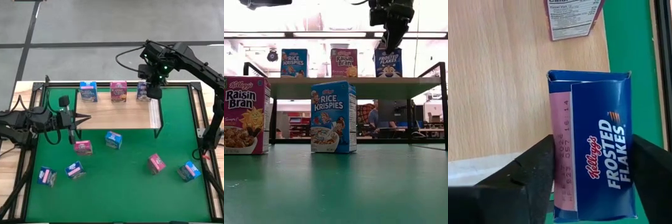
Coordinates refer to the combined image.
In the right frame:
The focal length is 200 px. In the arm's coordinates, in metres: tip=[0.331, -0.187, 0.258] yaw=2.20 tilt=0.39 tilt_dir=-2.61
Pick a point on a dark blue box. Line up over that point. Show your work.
Dark blue box: pixel (594, 149)
Going straight down, the gripper lands at: (596, 145)
Offset right in the picture ≈ -0.004 m
Offset up in the picture ≈ 0.000 m
Picture right, in the arm's axes = (cos(yaw), sin(yaw)) = (cos(2.20), sin(2.20)) = (-0.589, 0.808)
Picture up, in the arm's axes = (-sin(yaw), cos(yaw)) = (-0.808, -0.589)
Move = offset right × picture right + offset up × picture up = -0.004 × (-0.589, 0.808) + 0.000 × (-0.808, -0.589) = (0.002, -0.003) m
New position = tip + move = (0.331, -0.187) + (0.002, -0.003) = (0.333, -0.190) m
Distance to move = √(0.002² + (-0.003)²) = 0.004 m
Lined up to begin with (within 0.02 m)? 0.004 < 0.02, so yes
